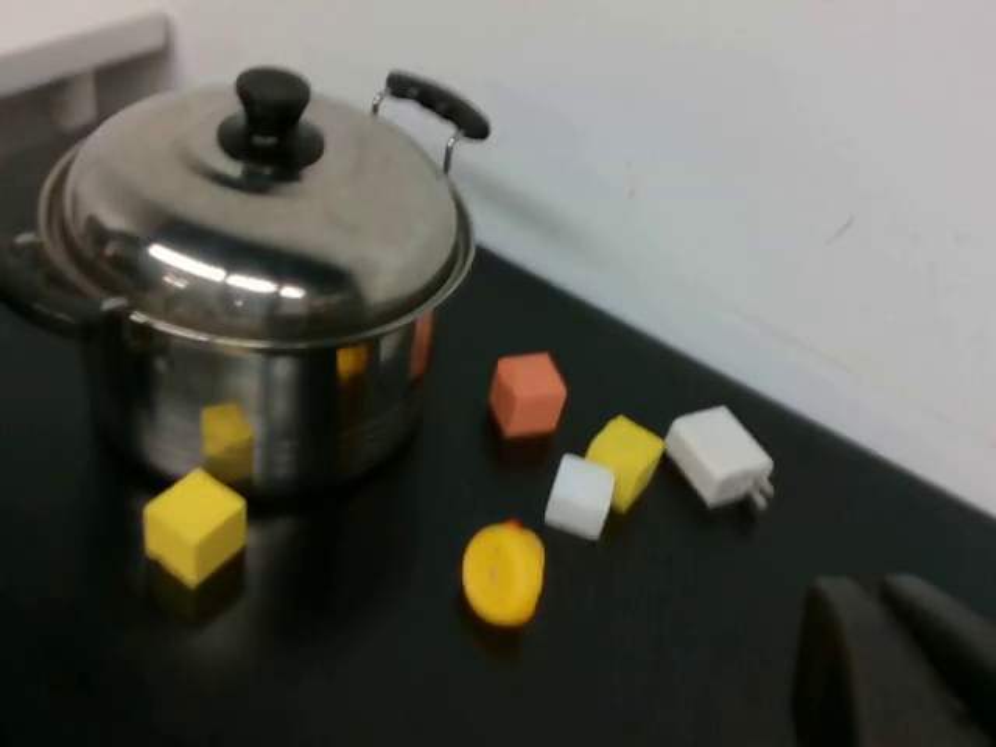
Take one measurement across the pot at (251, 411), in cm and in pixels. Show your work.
Real size ≈ 21.3 cm
Opposite edges: (40, 196), (428, 362)
Size in pixels = √((428 - 40)² + (362 - 196)²) = 422 px
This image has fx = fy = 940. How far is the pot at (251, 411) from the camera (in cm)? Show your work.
Distance = focal length × real size / size in pixels = 940 × 21.3 / 422 = 47.4 cm
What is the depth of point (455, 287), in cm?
51.0
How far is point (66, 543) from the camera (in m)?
0.485
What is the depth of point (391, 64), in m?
0.749
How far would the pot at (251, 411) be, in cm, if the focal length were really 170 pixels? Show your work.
Distance = focal length × real size / size in pixels = 170 × 21.3 / 422 = 8.6 cm
